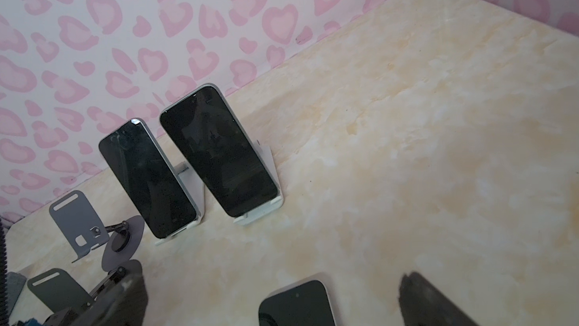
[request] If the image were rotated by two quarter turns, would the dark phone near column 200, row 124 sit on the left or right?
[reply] right
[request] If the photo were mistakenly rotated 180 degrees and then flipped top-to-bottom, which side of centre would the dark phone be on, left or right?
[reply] right
